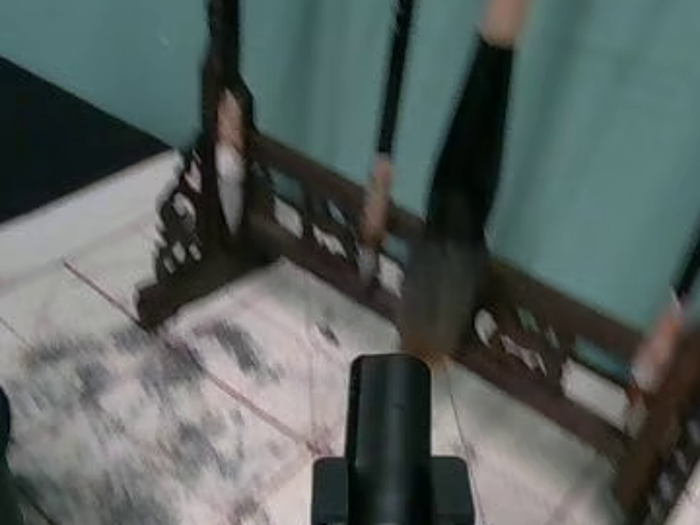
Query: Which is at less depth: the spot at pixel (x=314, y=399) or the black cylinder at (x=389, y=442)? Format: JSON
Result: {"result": "black cylinder at (x=389, y=442)"}
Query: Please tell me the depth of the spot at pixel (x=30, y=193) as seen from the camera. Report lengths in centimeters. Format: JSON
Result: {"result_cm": 45.6}
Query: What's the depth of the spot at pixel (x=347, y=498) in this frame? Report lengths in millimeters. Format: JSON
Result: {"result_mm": 155}
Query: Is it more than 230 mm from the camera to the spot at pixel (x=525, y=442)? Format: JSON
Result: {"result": true}
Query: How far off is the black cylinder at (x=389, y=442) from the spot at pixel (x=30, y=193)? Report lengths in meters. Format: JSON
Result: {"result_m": 0.363}
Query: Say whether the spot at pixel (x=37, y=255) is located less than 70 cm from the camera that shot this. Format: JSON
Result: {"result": true}
